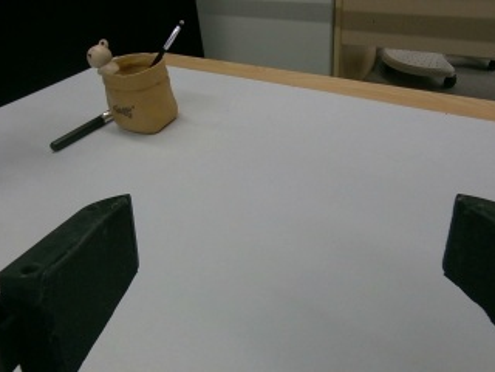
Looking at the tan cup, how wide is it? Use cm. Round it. Roughly 7 cm
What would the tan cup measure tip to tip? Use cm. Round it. Roughly 10 cm
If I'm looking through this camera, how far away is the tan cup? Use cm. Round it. Roughly 39 cm
